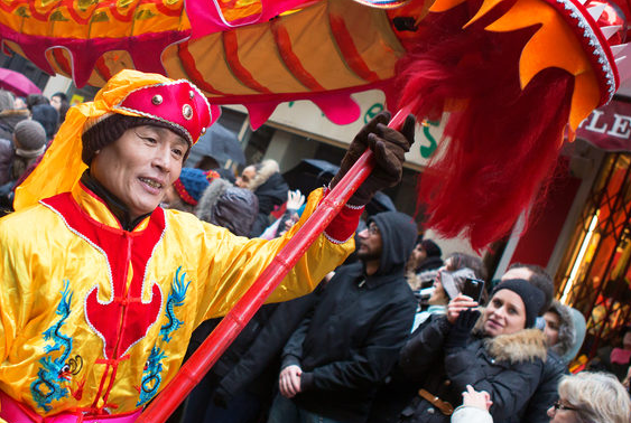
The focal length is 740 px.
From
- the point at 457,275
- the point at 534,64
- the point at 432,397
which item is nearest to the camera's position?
the point at 534,64

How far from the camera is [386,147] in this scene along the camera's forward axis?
1.80 m

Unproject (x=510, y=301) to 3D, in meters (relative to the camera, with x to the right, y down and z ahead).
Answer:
(0.81, 0.37, 3.26)

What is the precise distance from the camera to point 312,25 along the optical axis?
2.13 m

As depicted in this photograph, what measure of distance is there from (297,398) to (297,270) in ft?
5.27

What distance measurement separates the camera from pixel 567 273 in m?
6.35

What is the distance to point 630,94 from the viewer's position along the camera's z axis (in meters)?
5.37

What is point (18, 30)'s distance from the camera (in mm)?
2725

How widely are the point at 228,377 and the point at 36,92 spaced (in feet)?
18.1

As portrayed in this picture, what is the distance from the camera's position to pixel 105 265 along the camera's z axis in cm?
182

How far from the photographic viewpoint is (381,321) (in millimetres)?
3382

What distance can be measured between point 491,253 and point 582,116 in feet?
16.8

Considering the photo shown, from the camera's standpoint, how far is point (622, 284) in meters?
6.09

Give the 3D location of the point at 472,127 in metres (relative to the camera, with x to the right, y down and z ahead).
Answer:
(0.40, -0.22, 1.95)

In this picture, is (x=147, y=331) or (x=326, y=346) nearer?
(x=147, y=331)

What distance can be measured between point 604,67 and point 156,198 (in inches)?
42.7

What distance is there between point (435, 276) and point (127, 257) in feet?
8.90

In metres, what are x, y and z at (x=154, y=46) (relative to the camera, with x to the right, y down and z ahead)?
(-0.54, -0.55, 2.39)

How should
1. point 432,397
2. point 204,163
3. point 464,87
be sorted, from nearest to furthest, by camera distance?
point 464,87 < point 432,397 < point 204,163

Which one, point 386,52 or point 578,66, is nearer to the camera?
point 578,66

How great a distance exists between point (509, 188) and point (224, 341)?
2.56 feet

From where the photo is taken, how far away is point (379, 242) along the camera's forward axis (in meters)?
3.42

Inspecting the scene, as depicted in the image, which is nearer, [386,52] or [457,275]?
[386,52]
